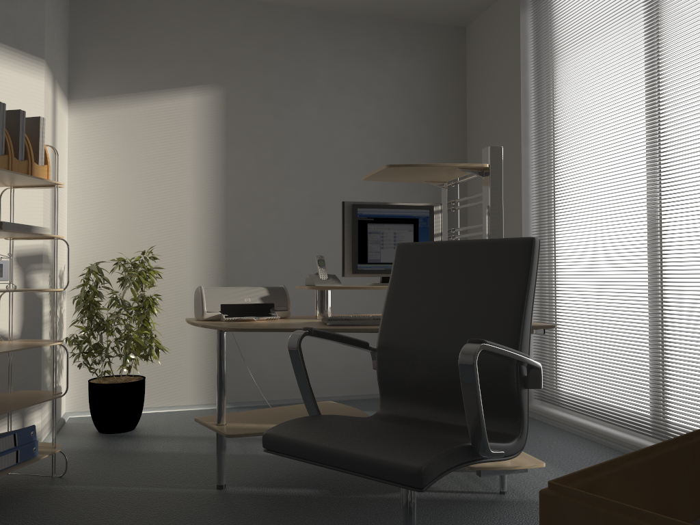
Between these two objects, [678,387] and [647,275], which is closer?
[678,387]

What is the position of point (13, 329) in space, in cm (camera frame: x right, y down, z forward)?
(-173, 35, 311)

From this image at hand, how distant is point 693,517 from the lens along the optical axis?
311 mm

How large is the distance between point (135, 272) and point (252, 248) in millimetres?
950

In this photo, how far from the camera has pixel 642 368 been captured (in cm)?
321

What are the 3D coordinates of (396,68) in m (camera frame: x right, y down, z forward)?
(0.37, -1.54, 4.81)

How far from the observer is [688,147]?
10.1 feet

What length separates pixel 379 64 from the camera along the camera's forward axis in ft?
15.6

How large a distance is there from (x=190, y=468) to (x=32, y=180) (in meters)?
1.54

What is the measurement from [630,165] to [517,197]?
2.94 ft

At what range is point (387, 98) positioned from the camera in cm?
478

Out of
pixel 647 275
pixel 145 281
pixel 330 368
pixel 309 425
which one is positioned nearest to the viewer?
pixel 309 425

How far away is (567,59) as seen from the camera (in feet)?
12.6

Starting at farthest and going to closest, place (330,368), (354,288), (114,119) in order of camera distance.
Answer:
1. (330,368)
2. (114,119)
3. (354,288)

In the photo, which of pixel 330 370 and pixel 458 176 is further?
pixel 330 370

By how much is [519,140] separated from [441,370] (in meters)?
2.86

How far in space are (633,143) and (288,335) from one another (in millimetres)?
2630

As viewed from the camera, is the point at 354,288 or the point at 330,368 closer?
the point at 354,288

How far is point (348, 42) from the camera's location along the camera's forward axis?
4.70 m

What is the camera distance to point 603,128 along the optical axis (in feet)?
12.0

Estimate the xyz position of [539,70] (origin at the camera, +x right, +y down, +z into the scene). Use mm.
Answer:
(1297, -1316, 4159)

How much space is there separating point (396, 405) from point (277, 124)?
309 centimetres

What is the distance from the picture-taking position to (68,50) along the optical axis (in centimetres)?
411
